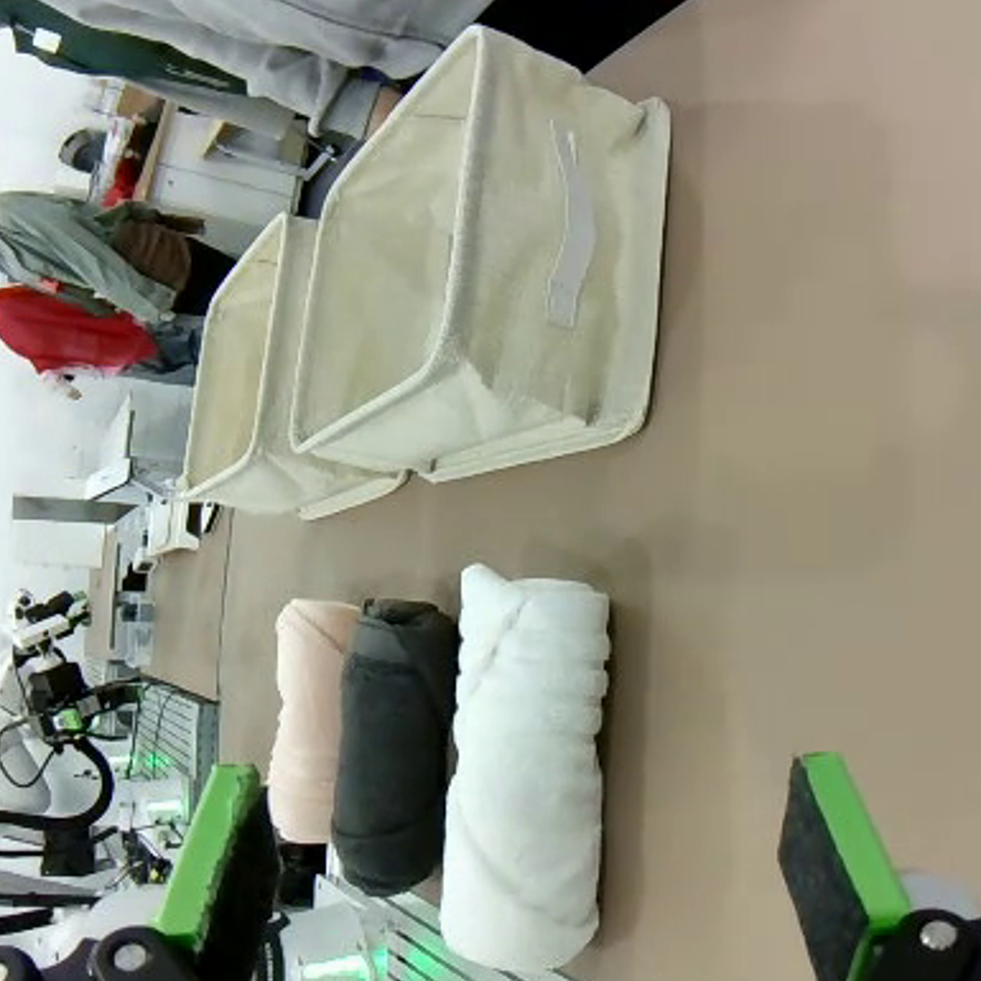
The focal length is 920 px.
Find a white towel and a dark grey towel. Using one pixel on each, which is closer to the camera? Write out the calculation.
White towel: pixel (523, 801), depth ≈ 45.8 cm
Dark grey towel: pixel (398, 691), depth ≈ 61.4 cm
Depths: 45.8 < 61.4
Closer: white towel
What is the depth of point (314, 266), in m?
0.682
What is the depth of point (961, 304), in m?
0.345
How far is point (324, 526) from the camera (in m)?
0.947
